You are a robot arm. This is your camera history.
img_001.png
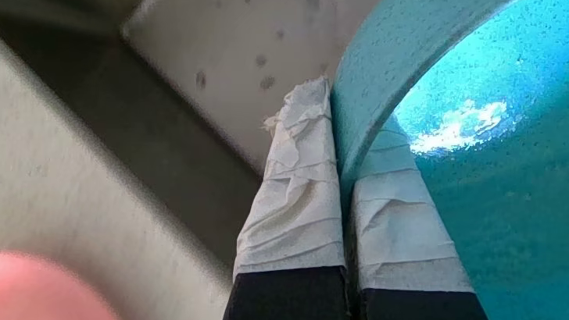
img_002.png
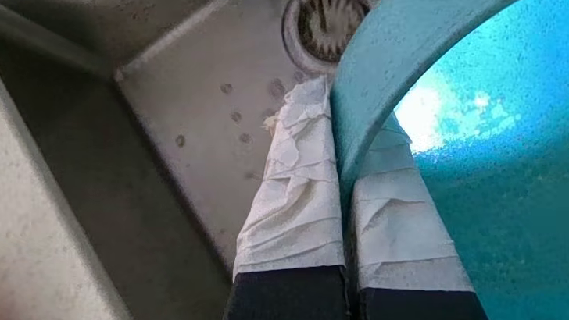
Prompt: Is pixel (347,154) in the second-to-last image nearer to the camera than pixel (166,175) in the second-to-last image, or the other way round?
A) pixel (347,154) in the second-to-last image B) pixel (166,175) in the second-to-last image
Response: A) pixel (347,154) in the second-to-last image

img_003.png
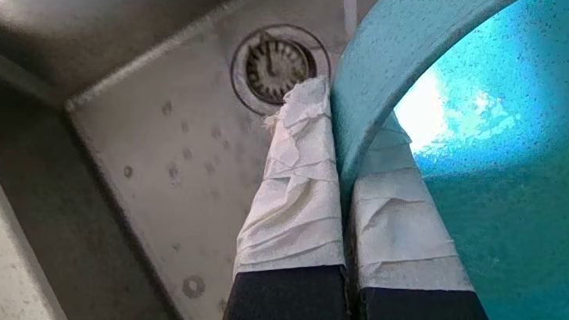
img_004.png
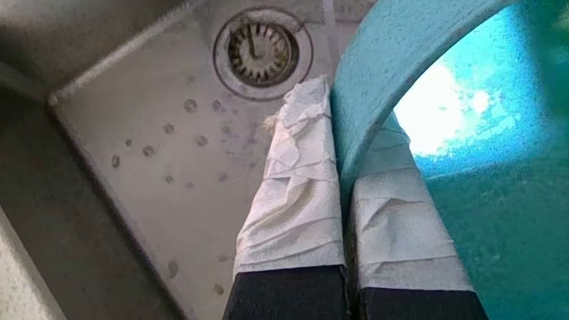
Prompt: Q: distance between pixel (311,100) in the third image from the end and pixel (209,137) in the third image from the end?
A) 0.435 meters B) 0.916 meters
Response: A) 0.435 meters

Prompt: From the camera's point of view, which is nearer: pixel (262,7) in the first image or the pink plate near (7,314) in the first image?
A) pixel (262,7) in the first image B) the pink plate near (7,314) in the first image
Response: B) the pink plate near (7,314) in the first image

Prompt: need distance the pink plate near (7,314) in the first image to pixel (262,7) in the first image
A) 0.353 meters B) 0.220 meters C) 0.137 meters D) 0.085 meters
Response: A) 0.353 meters

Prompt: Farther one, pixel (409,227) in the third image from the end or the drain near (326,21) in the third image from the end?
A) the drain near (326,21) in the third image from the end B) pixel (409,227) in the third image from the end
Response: A) the drain near (326,21) in the third image from the end

